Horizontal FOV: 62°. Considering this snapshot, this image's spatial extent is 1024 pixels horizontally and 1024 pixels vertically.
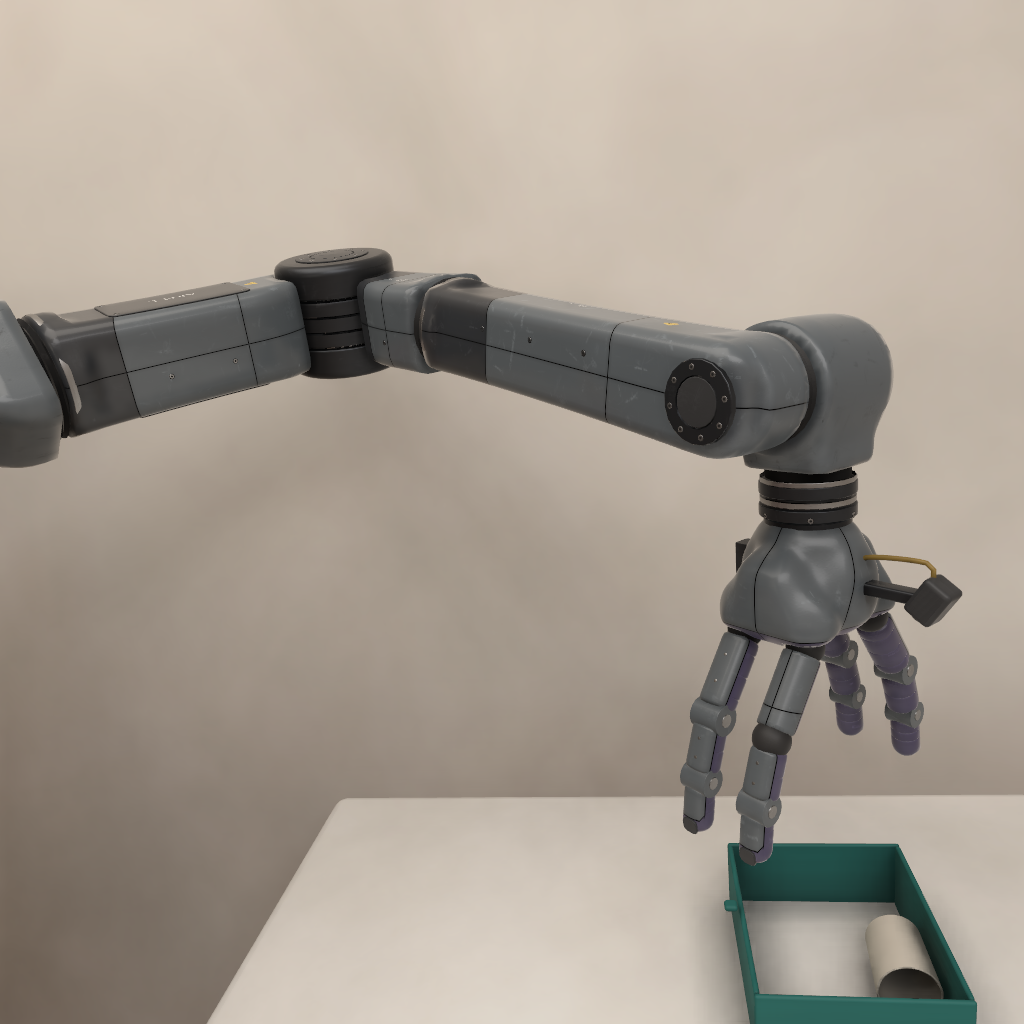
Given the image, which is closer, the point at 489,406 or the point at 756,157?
the point at 756,157

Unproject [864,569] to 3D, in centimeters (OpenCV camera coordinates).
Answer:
(21.4, 3.5, 51.6)

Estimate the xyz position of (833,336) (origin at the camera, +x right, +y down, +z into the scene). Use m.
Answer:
(0.183, -0.100, 0.483)

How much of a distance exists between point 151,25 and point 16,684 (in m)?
0.841

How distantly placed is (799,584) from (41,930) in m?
1.267

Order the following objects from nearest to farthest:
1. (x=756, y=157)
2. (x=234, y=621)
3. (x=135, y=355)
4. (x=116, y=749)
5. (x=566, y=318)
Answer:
(x=566, y=318) < (x=135, y=355) < (x=756, y=157) < (x=234, y=621) < (x=116, y=749)

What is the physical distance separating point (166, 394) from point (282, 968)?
0.483 metres

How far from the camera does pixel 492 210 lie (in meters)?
0.918

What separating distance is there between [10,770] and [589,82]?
1.159 m

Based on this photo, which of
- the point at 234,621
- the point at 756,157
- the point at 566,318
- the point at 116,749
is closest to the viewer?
the point at 566,318

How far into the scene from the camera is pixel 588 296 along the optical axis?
926 mm

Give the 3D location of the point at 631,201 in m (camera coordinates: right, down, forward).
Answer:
(0.126, -0.328, 0.897)

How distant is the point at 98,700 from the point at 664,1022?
84.8 cm

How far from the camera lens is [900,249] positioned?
0.873 m

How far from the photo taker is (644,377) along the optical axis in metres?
0.494

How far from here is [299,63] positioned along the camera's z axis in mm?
910

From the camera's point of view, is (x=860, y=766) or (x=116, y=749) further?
(x=116, y=749)

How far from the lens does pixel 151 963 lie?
4.033 ft

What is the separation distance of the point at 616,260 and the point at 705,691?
0.533m

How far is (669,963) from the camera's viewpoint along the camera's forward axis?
2.221 ft

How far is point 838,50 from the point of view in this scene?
0.838m

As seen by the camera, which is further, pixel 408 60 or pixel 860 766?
pixel 860 766

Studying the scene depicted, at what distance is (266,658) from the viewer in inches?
42.74
